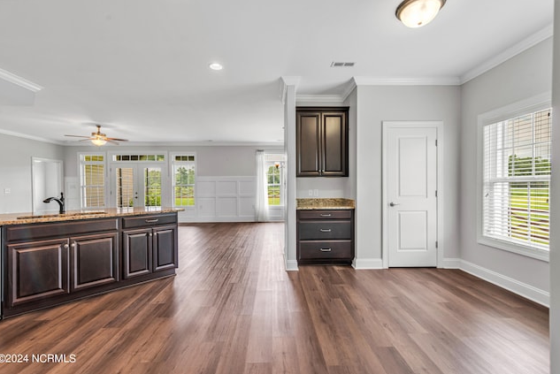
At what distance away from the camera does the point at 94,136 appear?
5.65 meters

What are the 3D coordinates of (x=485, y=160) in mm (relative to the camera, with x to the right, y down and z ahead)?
(2571, -331, 3171)

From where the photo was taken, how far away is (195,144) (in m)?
8.25

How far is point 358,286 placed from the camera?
299 centimetres

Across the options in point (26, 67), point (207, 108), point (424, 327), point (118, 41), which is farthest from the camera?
point (207, 108)

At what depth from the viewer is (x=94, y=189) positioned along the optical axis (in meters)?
8.22

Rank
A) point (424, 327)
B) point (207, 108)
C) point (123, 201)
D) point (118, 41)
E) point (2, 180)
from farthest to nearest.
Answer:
point (123, 201), point (2, 180), point (207, 108), point (118, 41), point (424, 327)

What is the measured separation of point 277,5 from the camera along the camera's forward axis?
2.10 metres

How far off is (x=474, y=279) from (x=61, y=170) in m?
10.8

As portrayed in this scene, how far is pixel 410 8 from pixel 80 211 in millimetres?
3971

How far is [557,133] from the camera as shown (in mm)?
805

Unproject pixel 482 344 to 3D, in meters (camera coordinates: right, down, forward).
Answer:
(1.52, 1.18, 1.90)

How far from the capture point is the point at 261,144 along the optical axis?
330 inches

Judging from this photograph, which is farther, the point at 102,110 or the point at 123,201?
the point at 123,201

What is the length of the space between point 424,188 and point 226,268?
304cm

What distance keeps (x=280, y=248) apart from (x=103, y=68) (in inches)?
152

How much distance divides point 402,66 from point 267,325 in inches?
132

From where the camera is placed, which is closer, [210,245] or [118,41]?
[118,41]

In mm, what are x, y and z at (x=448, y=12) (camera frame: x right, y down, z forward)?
(1478, -1524, 2214)

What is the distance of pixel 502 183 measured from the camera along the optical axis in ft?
9.81

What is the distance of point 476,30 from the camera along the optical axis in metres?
2.46

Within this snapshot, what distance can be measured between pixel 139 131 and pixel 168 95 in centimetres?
317

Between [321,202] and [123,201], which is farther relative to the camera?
[123,201]
